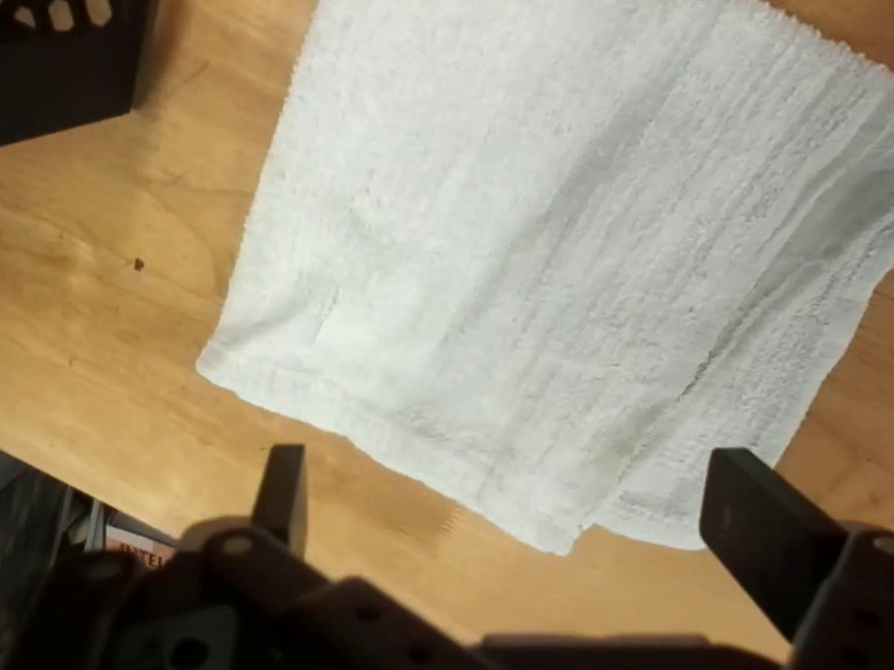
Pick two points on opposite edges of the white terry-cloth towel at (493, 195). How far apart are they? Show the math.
Actual span ≈ 21.8 cm
Edges: (290, 92), (830, 367)
Span in the image = √((830 - 290)² + (367 - 92)²) = 606 px
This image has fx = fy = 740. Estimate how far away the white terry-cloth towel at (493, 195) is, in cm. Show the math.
Distance from the camera = focal length × actual span / span in the image = 740 × 21.8 / 606 = 26.6 cm
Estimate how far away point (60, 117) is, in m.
0.259
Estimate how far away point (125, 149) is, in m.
0.313
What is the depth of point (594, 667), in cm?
9.1
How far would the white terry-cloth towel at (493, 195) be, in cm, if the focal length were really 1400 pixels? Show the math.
Distance from the camera = focal length × actual span / span in the image = 1400 × 21.8 / 606 = 50.4 cm
